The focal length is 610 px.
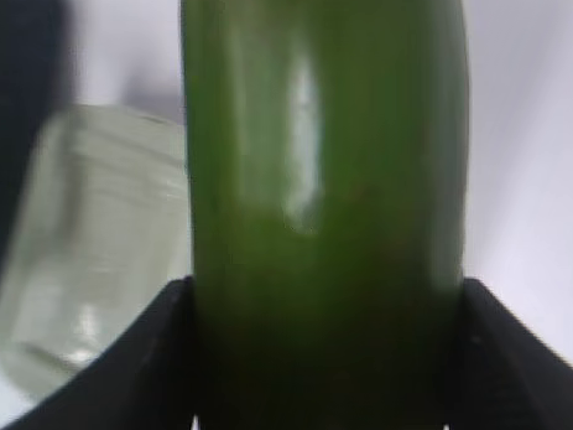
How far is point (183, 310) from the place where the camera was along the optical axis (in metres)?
0.104

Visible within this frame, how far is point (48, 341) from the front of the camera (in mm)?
335

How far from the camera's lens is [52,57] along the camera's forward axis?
0.357 meters

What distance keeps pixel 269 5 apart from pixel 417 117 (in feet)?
0.088

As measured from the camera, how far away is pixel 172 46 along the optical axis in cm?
35.0

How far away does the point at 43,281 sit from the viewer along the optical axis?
0.337 meters

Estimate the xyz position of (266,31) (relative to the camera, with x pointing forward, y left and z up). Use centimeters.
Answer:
(8.5, 0.3, 2.6)

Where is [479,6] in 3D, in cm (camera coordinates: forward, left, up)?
(29.6, -9.7, 10.4)

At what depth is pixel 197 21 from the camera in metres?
0.093

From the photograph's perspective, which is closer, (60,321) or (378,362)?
(378,362)

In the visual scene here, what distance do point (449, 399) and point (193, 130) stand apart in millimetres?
65

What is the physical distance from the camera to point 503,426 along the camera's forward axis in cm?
8.2

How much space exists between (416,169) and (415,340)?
0.029 m

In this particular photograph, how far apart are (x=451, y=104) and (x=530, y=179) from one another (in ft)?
0.704

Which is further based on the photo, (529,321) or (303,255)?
(529,321)

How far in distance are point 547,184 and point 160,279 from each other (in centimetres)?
19.8

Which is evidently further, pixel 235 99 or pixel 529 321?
pixel 529 321

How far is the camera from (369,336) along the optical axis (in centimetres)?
9.6

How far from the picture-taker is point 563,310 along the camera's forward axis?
0.927ft

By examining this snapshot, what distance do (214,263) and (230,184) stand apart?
0.047ft

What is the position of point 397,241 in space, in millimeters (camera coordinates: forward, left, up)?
(93, -17, -4)
